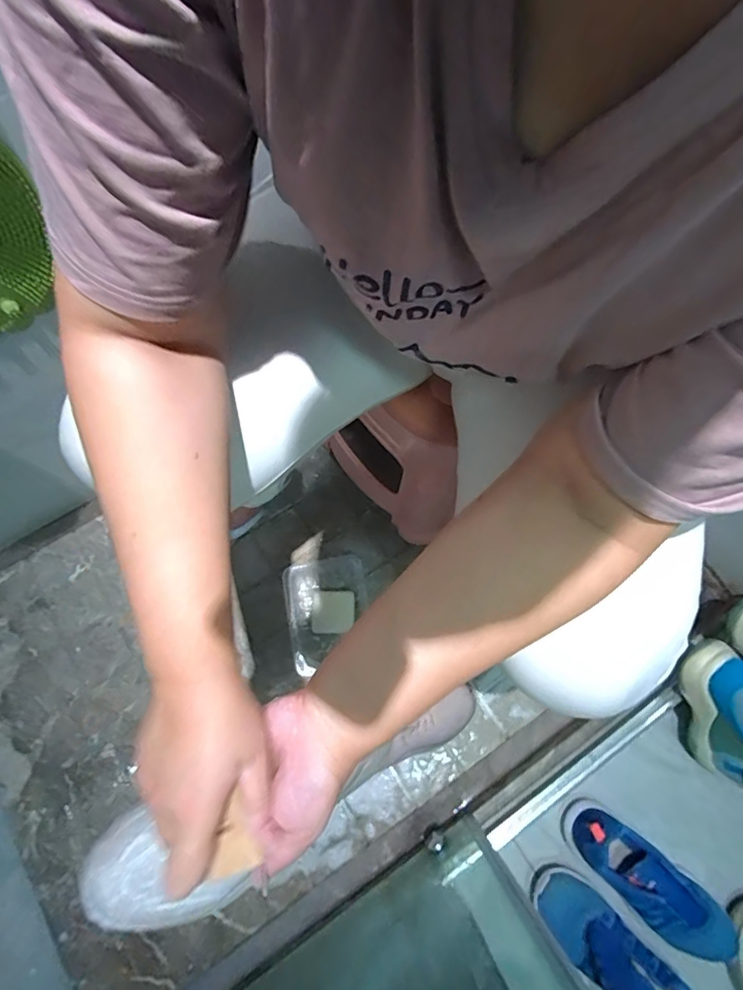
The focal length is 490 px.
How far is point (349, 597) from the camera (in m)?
0.824
